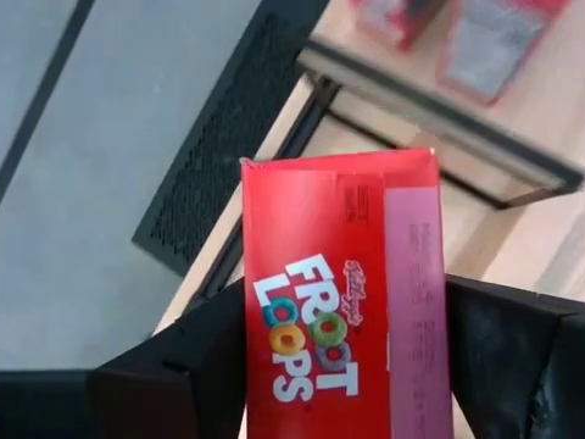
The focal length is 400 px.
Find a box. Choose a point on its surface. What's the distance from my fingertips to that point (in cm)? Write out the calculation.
Where the fingertips would meet: at (339, 292), depth ≈ 11.0 cm
Box: at (345, 272), depth ≈ 8.3 cm
Ahead = object depth − fingertip depth = 8.3 − 11.0 = -2.7 cm
Right of the fingertips ≈ -0.1 cm
Down from the fingertips ≈ -0.9 cm
Straight-line distance = √(ahead² + right² + down²) = √((-2.7)² + (-0.1)² + (-0.9)²) = 2.8 cm
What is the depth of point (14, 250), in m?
1.60
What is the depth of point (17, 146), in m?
1.61
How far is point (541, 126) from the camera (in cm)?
38.7
